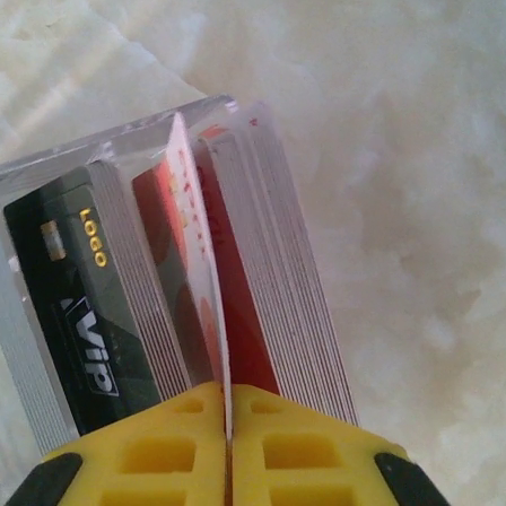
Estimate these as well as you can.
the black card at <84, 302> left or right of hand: Left.
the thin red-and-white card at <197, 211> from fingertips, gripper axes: 0.3 inches left, then 1.5 inches up, then 0.7 inches forward.
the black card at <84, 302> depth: 4.5 inches.
